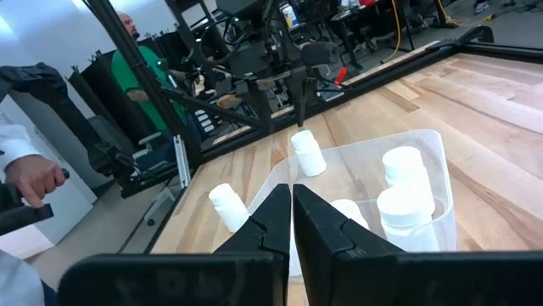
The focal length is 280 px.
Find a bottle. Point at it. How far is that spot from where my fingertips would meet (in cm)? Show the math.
Where the fingertips would meet: at (296, 198), depth ≈ 10.9 cm
Bottle: at (229, 205), depth ≈ 41.6 cm
Forward = object depth − fingertip depth = 41.6 − 10.9 = 30.7 cm
Right of the fingertips ≈ -7.0 cm
Down from the fingertips ≈ 6.2 cm
Straight-line distance = √(forward² + right² + down²) = √(30.7² + (-7.0)² + 6.2²) = 32.1 cm
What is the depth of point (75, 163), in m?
4.057
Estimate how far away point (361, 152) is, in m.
0.351
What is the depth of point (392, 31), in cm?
387.7
